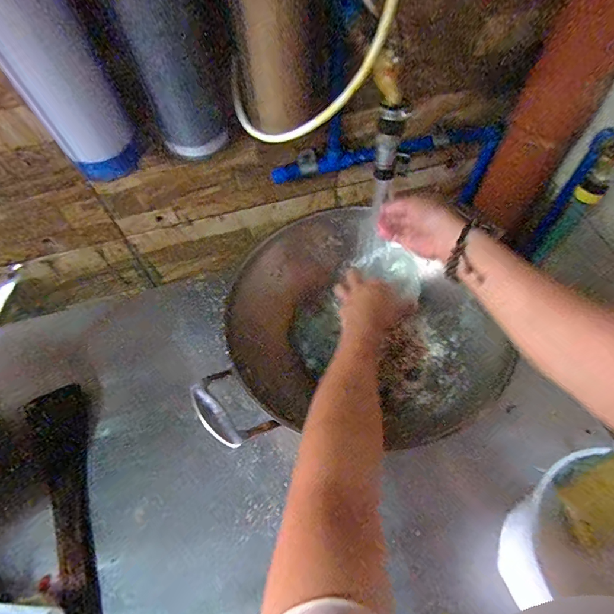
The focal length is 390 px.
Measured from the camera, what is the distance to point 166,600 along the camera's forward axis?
0.398m

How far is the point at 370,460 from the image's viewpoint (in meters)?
0.307

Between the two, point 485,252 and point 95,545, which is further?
point 95,545

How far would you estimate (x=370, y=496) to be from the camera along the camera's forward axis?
28.6cm

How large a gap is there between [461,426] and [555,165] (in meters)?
0.489

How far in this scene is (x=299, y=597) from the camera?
21.6 cm

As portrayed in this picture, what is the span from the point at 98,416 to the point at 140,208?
33.4 centimetres

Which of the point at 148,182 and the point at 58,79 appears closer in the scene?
the point at 58,79

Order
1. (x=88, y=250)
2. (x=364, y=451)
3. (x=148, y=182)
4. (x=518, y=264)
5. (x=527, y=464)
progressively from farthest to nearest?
(x=88, y=250) → (x=148, y=182) → (x=527, y=464) → (x=518, y=264) → (x=364, y=451)

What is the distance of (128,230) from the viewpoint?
67.6 centimetres

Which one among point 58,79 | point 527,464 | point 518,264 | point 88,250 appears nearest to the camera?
point 518,264

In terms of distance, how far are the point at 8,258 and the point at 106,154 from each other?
12.96 inches

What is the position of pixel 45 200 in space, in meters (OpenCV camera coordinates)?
(-0.397, -0.163, 0.593)

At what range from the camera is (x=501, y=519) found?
0.424 m

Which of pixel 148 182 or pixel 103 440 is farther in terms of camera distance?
pixel 148 182

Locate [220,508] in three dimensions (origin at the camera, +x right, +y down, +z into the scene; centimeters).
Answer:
(-9.8, 22.7, 44.0)

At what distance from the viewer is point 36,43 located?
0.365 metres

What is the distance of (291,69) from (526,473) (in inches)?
20.58

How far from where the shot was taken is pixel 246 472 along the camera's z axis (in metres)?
0.459

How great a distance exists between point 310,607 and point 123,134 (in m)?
0.498

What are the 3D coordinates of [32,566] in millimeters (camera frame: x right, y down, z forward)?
(-289, 274, 411)

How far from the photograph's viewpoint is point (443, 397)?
0.475 meters

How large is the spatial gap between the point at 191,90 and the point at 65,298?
46.7 cm
